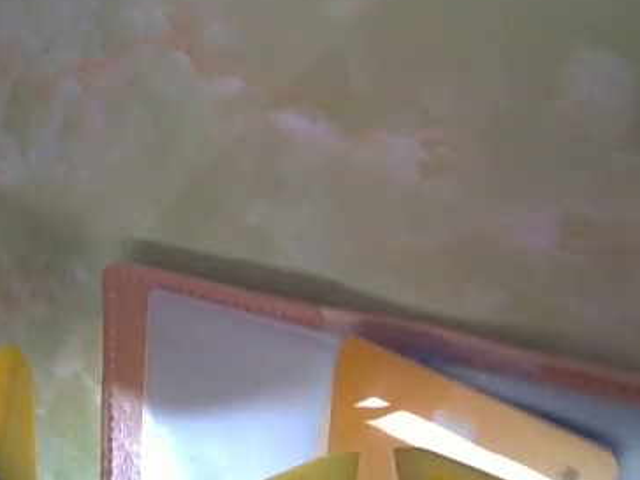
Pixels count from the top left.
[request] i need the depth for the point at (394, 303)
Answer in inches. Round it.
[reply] 5
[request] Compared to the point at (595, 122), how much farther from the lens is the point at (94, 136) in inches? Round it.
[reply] 2
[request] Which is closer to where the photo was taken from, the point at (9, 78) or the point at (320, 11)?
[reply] point at (320, 11)
